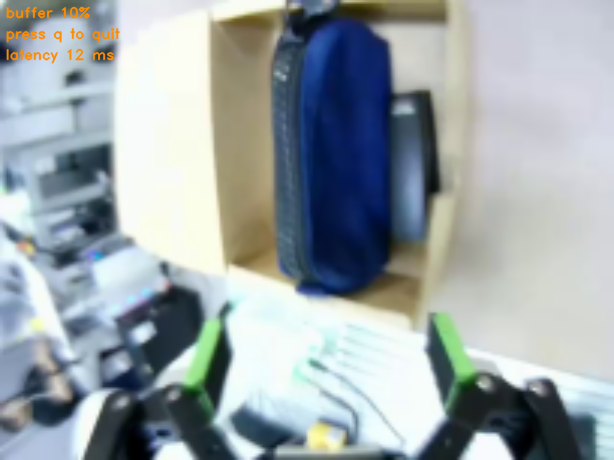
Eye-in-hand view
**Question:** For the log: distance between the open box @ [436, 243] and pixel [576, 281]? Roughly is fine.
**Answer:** roughly 15 centimetres

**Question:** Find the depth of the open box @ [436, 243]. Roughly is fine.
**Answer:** roughly 22 centimetres

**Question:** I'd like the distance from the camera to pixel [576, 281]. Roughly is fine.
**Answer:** roughly 23 centimetres

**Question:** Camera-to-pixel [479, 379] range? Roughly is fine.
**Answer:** roughly 9 centimetres

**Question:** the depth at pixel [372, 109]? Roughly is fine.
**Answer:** roughly 25 centimetres

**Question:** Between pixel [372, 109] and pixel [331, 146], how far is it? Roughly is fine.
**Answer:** roughly 5 centimetres

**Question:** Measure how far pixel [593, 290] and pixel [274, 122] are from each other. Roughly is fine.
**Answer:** roughly 29 centimetres

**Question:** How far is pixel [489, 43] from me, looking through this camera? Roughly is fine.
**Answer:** roughly 21 centimetres

